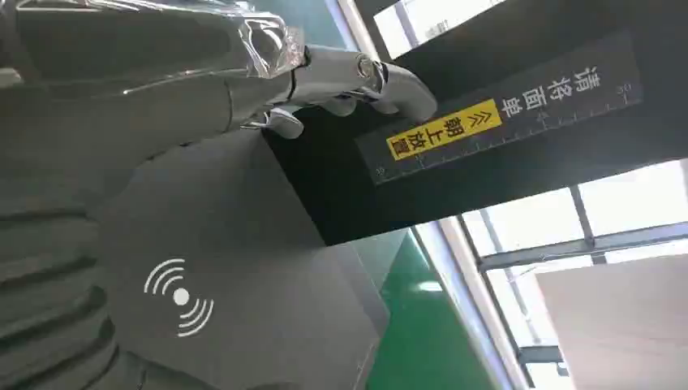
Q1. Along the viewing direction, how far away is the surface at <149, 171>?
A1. 26.0 centimetres

